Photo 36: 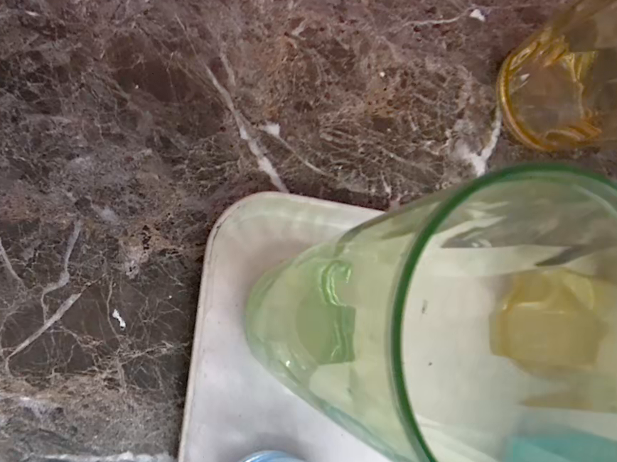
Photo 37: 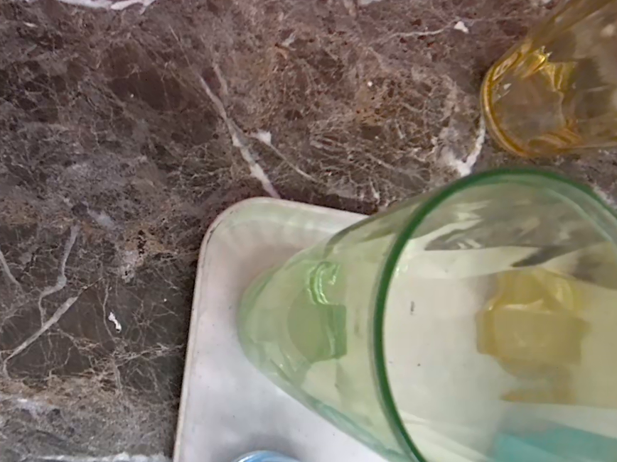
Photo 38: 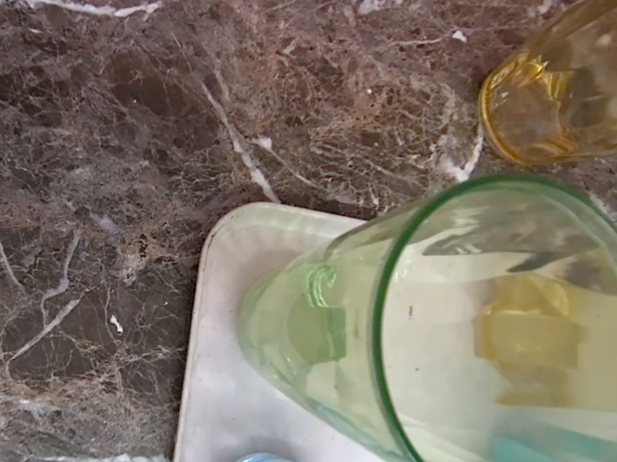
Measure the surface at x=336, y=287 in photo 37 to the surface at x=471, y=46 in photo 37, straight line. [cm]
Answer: Best guess: 24.4 cm.
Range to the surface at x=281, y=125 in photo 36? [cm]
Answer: Roughly 27.5 cm from the viewpoint.
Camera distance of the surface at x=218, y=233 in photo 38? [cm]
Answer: I'd say 25.4 cm.
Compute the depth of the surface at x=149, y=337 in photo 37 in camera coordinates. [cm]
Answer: Around 23.5 cm.
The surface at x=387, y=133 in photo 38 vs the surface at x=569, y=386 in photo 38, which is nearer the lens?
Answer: Should be the surface at x=569, y=386 in photo 38.
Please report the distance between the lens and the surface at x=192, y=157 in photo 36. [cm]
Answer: The surface at x=192, y=157 in photo 36 sits about 25.1 cm away.
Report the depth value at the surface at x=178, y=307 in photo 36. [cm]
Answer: Approximately 23.8 cm.
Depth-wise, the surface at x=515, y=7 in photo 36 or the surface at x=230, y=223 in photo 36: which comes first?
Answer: The surface at x=230, y=223 in photo 36, I think.
